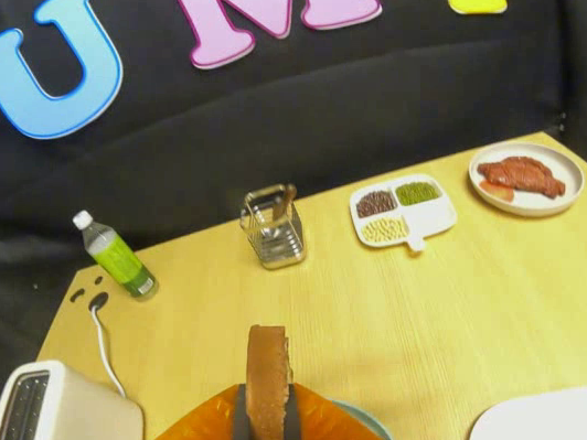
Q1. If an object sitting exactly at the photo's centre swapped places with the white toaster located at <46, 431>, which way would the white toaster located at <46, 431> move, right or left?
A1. right

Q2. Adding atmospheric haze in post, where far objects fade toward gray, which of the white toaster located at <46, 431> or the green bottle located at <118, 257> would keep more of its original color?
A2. the white toaster

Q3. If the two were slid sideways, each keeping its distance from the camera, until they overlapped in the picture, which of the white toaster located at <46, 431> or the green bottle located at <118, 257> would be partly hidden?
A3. the green bottle

